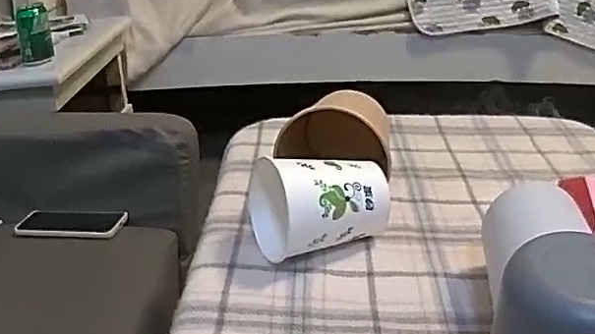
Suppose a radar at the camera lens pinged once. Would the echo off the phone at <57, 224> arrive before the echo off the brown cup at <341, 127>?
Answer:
no
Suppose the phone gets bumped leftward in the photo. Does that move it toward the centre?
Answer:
no
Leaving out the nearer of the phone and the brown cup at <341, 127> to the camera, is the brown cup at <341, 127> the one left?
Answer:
no
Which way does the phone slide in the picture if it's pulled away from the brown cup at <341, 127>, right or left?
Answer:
left
